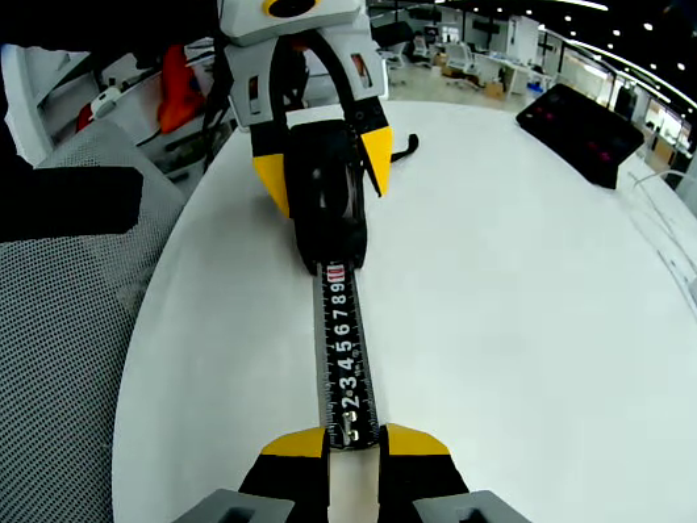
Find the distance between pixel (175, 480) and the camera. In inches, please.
~3.9 in
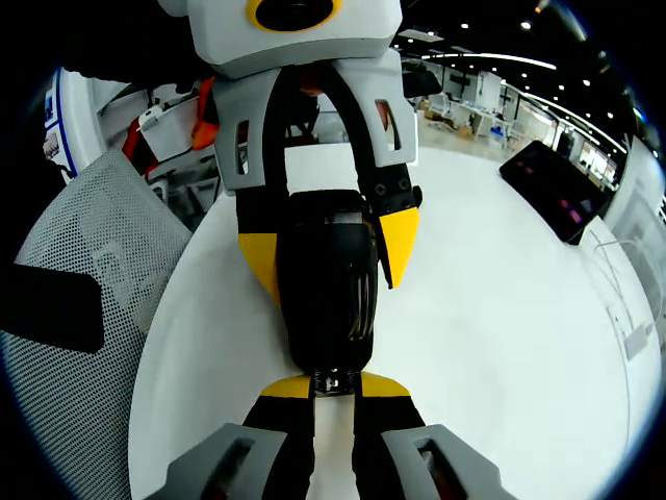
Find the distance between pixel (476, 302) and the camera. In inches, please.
~6.3 in
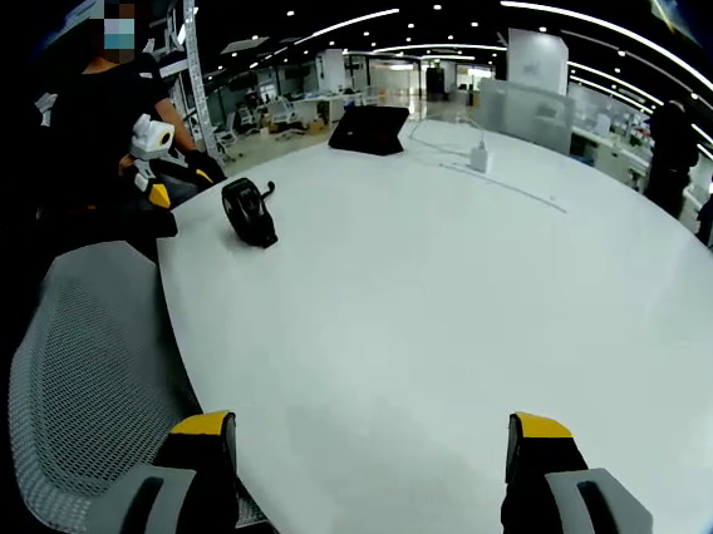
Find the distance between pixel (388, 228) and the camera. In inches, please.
~13.2 in
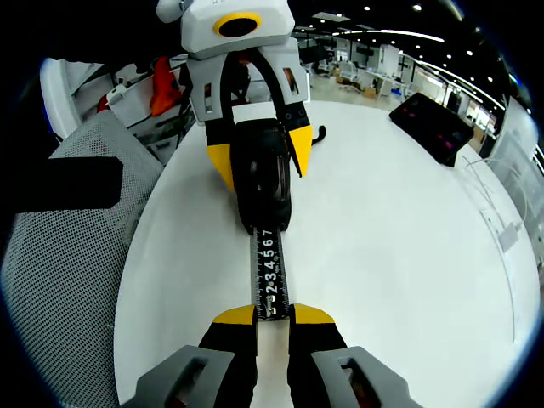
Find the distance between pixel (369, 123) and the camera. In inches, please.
~13.1 in
